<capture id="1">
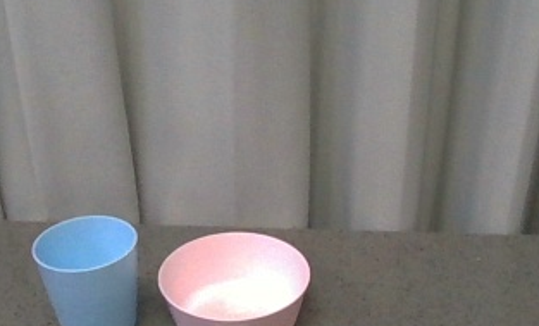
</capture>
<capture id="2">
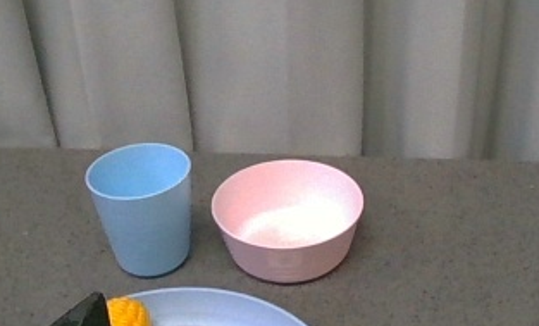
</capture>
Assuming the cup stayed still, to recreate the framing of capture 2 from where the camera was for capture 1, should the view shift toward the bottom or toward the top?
toward the bottom
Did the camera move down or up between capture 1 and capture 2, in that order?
down
